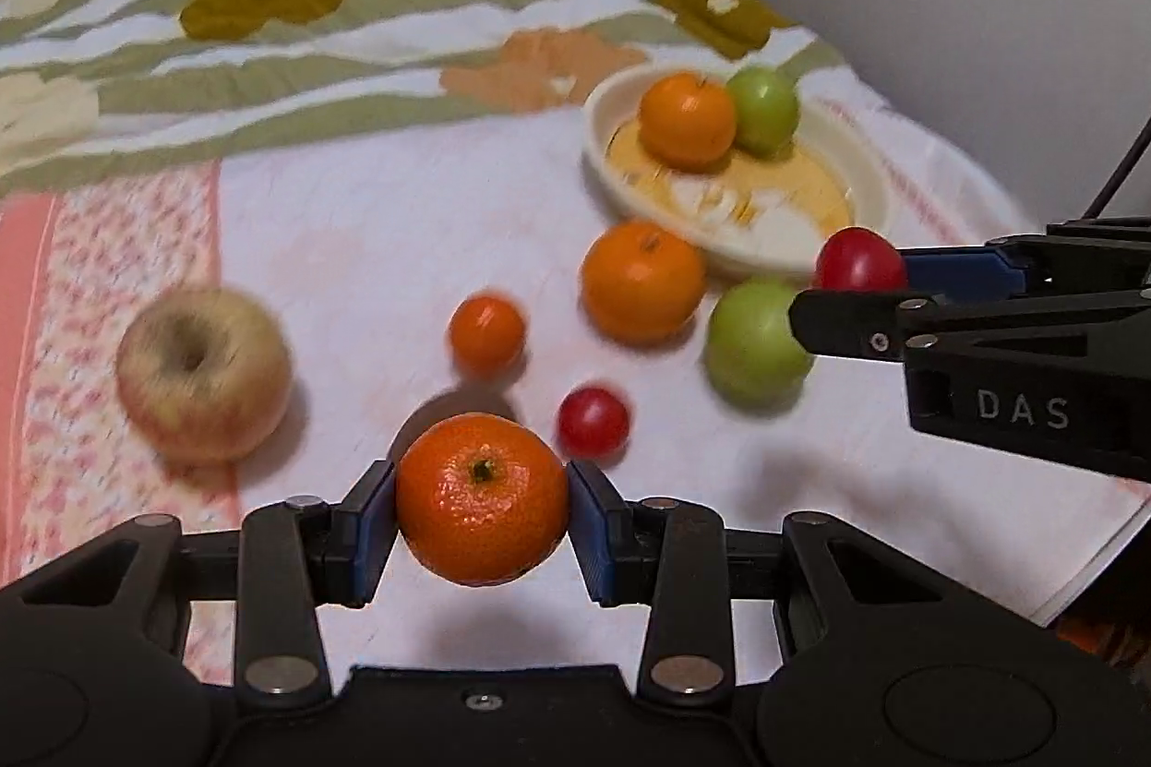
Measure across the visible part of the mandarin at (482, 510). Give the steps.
Actual size ≈ 3.6 cm
Edge pixels: (482, 413), (482, 586)
Size in the image = 586 - 413 = 173 px
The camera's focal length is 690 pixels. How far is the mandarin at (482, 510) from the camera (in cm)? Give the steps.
Distance = focal length × actual size / size in the image = 690 × 3.6 / 173 = 14.4 cm
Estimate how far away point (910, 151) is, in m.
0.451
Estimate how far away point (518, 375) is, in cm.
31.2
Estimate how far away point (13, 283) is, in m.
0.328
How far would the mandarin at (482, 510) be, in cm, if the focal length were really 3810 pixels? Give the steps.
Distance = focal length × actual size / size in the image = 3810 × 3.6 / 173 = 79.3 cm
